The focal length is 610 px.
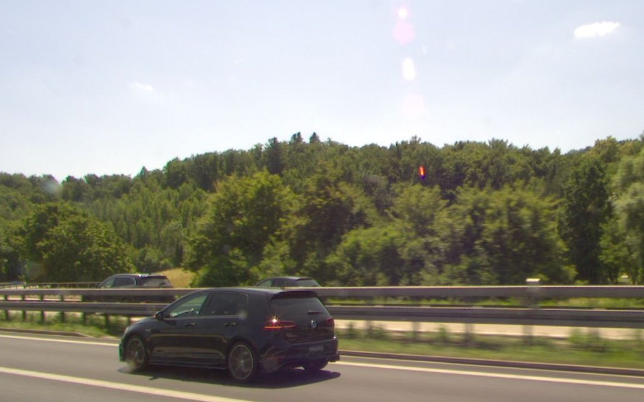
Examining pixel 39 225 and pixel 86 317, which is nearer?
pixel 86 317

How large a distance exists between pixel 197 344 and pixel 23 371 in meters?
3.59

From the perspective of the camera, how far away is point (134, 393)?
344 inches

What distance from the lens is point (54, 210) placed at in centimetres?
7049

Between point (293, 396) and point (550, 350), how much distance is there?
5285 mm

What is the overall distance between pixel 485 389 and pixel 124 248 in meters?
60.9

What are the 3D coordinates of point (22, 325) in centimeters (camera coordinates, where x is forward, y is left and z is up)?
(2290, 1022, -424)

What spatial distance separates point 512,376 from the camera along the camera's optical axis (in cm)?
922

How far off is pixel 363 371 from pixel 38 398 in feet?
14.9

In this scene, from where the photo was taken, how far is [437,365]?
35.3 feet

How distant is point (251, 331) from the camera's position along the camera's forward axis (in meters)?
9.36

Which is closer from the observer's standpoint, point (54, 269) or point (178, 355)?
point (178, 355)

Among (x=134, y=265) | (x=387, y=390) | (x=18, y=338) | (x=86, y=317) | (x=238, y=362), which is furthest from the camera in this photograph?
(x=134, y=265)

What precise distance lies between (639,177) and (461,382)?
146 ft

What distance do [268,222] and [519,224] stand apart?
20282 millimetres

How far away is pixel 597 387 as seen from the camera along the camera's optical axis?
312 inches

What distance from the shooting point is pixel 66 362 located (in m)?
12.7

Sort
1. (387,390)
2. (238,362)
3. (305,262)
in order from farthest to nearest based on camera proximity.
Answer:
1. (305,262)
2. (238,362)
3. (387,390)

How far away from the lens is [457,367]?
33.9 ft

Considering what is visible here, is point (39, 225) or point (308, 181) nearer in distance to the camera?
point (308, 181)

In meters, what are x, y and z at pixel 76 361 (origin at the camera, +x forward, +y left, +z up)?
(12.84, 4.79, -3.10)

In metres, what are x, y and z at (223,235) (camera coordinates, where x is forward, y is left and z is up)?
(45.55, 6.86, -2.50)

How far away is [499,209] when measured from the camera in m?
32.2
